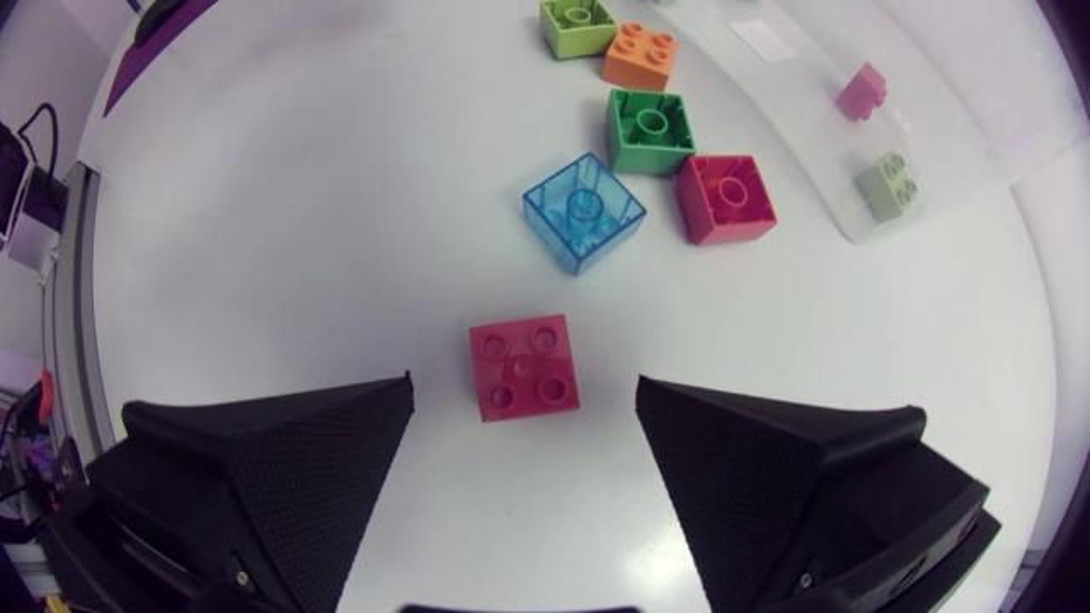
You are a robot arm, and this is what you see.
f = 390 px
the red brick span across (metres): 0.03
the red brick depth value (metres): 0.12
